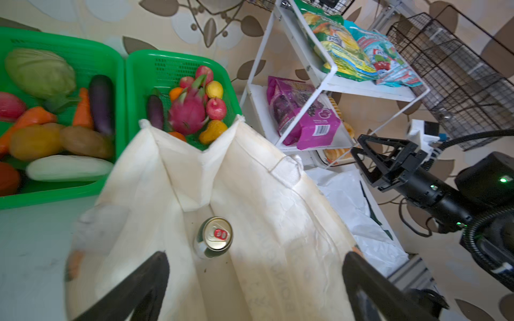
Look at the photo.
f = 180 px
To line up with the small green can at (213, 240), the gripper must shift left.
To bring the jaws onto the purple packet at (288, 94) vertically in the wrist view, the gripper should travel 3.2 cm up.
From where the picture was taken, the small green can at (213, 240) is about 31.1 cm away.
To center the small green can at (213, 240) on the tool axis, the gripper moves 7.3 cm left and 16.8 cm down.
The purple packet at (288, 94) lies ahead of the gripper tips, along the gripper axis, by 35.7 cm.
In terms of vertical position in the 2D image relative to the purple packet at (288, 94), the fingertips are further down.
